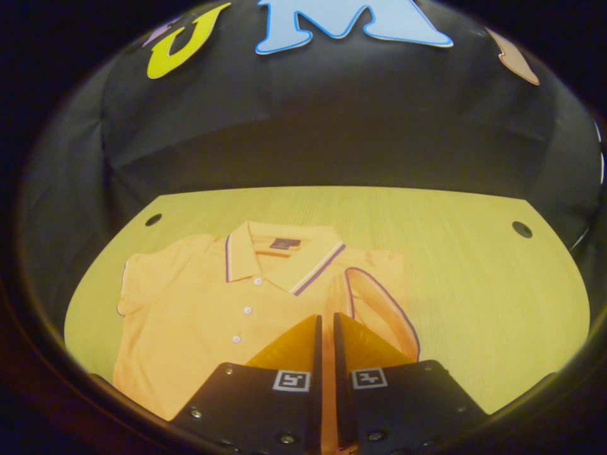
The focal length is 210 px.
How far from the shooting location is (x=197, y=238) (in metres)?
0.313

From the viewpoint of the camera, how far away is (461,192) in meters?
0.344

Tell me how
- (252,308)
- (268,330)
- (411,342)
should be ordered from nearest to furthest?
(411,342), (268,330), (252,308)

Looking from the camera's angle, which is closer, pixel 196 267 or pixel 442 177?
pixel 196 267

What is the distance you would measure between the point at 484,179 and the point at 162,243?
0.688 m

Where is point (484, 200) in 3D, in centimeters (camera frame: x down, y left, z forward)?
(-7.2, -38.9, 30.7)

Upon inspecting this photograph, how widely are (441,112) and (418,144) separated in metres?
0.088

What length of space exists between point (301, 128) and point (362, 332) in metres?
0.361

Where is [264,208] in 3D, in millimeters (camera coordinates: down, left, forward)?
(-40, 74, 379)

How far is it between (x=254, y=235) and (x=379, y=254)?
0.599 feet

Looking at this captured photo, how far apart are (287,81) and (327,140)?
0.153 metres

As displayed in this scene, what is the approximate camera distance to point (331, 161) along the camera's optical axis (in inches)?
14.74

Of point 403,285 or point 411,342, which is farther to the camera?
point 403,285

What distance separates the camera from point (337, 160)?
36.9 centimetres

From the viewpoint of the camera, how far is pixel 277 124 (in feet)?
1.092

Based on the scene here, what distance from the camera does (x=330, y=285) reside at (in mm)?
219

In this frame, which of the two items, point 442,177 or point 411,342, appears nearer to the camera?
point 411,342

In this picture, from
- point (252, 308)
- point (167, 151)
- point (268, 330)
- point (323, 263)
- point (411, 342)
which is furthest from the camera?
point (167, 151)

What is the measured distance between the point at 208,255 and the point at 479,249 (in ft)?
1.306

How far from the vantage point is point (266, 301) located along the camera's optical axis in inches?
8.02

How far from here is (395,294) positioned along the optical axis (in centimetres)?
19.3

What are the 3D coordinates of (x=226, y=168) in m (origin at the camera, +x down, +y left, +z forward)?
(-0.154, 0.181, 0.429)

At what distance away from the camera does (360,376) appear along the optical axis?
5.8 cm
